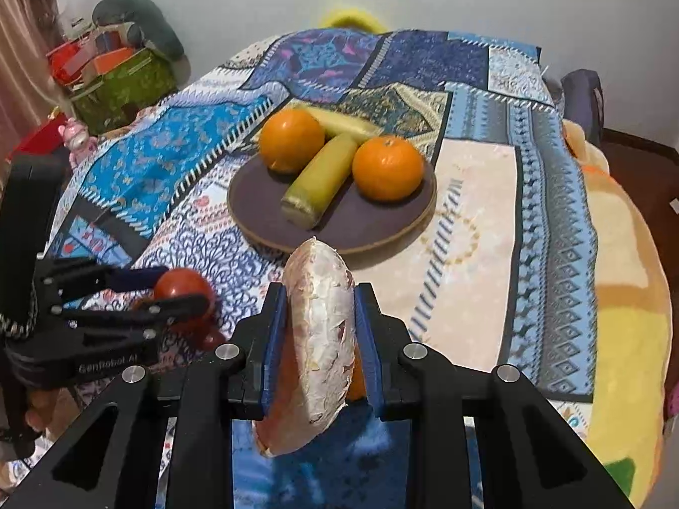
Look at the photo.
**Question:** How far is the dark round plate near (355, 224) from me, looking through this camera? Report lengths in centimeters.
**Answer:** Its depth is about 25.7 cm.

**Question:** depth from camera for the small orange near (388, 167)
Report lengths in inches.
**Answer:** It's roughly 9.7 in from the lens.

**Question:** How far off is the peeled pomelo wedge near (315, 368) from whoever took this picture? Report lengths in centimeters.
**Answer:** Approximately 9.3 cm.

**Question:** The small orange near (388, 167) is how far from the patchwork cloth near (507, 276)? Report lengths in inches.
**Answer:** I get 5.2 in.

